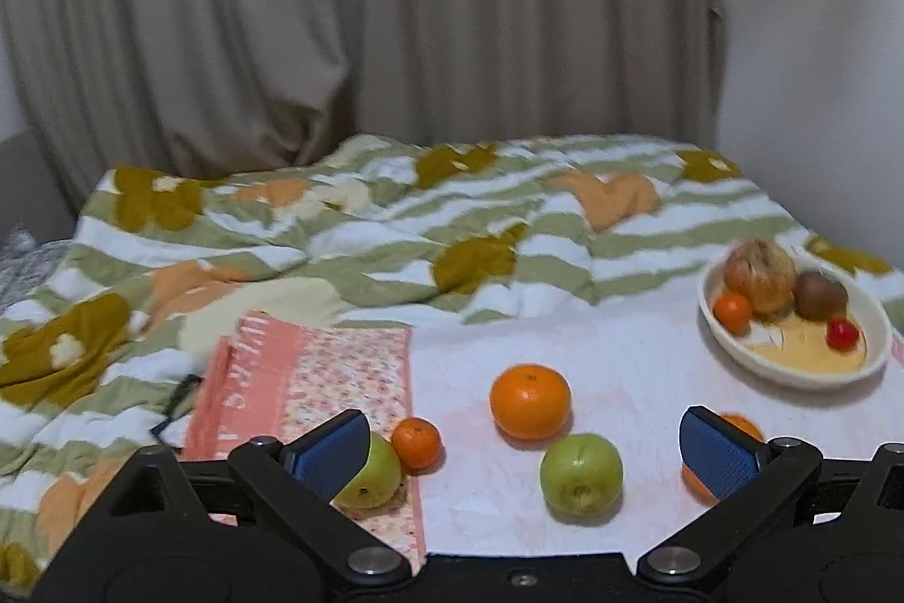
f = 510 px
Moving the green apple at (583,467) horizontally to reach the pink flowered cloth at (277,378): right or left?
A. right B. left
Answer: B
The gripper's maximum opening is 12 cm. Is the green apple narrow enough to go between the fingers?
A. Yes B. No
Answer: A
